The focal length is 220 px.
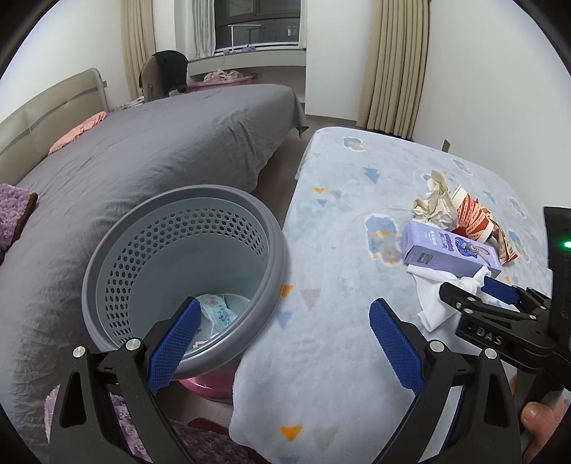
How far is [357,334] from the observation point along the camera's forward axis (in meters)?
0.177

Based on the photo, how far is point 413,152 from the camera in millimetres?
464

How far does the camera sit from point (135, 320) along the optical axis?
0.847 feet

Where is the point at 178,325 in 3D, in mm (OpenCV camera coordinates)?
(-48, 38, 84)

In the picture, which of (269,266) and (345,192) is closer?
(269,266)

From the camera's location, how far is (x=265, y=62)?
1.729 metres

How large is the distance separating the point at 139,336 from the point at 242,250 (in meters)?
0.217

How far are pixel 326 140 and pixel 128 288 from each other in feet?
1.648

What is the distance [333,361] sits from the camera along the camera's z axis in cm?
16.1

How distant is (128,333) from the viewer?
21.9cm

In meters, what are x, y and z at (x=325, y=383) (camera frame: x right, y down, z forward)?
(0.032, 0.117, 0.148)

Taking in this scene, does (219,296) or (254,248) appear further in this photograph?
(219,296)

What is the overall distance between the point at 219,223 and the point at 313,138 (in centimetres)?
31.0

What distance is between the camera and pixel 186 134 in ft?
1.570

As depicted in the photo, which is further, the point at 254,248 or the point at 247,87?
the point at 247,87

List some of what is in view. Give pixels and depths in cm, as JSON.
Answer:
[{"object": "grey cover", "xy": [143, 161], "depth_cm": 38.3}, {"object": "grey perforated trash basket", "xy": [186, 275], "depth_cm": 38.9}, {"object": "blue-blanketed table", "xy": [339, 250], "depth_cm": 24.5}, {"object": "wrapper", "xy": [218, 314], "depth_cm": 40.0}]

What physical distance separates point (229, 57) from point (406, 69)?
179.9cm

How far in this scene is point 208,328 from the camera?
399 millimetres
